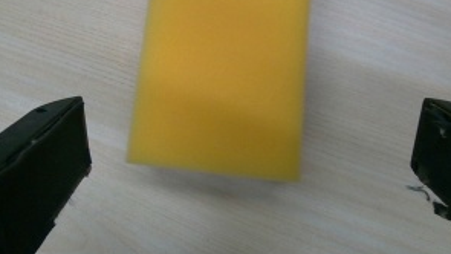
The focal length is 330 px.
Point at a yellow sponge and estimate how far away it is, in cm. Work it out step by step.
Position in the image: (219, 103)
Edges: (144, 43), (305, 55)
Size in pixels = √((305 - 144)² + (55 - 43)²) = 161 px
True size ≈ 6.6 cm
Depth = focal length · true size / size in pixels = 330 · 6.6 / 161 = 13.5 cm
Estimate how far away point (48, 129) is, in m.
0.073
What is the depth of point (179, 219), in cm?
15.8
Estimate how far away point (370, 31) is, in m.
0.165
